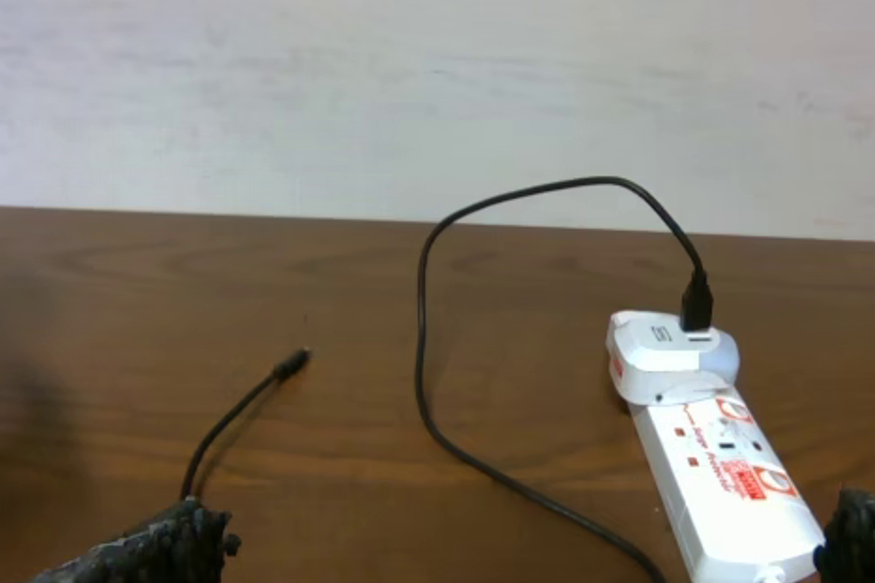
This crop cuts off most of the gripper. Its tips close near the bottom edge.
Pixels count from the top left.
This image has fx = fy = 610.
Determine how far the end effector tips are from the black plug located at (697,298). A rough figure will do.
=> 27 cm
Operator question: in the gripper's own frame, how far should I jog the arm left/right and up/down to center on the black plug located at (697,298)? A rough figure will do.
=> right by 10 cm and down by 5 cm
